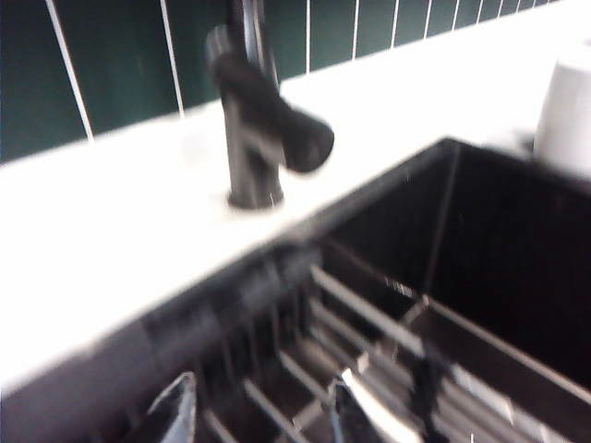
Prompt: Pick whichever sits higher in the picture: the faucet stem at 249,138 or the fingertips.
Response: the faucet stem at 249,138

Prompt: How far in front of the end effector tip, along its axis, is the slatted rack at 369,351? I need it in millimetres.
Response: about 136 millimetres

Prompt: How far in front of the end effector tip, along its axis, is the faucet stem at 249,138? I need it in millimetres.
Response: about 227 millimetres

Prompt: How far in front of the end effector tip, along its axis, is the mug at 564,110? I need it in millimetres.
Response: about 336 millimetres

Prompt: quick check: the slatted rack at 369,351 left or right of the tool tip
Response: right

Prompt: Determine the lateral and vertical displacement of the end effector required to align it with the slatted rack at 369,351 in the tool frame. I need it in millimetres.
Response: right by 52 millimetres, down by 128 millimetres

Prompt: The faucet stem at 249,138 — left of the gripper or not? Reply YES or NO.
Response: YES

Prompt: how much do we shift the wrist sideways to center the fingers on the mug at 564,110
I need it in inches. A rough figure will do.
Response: right by 10 inches

